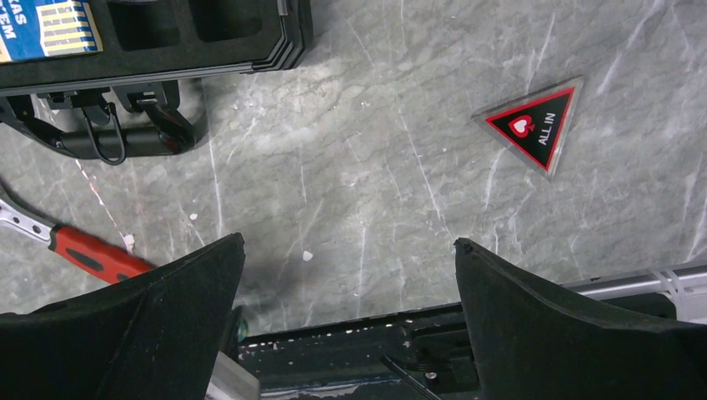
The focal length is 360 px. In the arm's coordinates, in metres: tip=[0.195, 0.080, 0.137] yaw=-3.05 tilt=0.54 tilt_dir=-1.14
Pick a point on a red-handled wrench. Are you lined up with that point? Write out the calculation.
Red-handled wrench: pixel (99, 257)
Spot straight below the gripper: (387, 161)
Offset right in the image ≈ -0.264 m
Offset up in the image ≈ -0.101 m
Image right, in the arm's axes = (cos(yaw), sin(yaw)) = (cos(-3.05), sin(-3.05)) = (-0.996, -0.091)
Image up, in the arm's axes = (-sin(yaw), cos(yaw)) = (0.091, -0.996)
Move = offset right · image right + offset up · image up = -0.264 · (-0.996, -0.091) + (-0.101) · (0.091, -0.996) = (0.254, 0.125) m
Target = tip + move = (0.195, 0.080) + (0.254, 0.125) = (0.449, 0.205) m
Distance to move = √(0.254² + 0.125²) = 0.283 m
Lined up (within 0.02 m)? 0.283 ≥ 0.02, so no
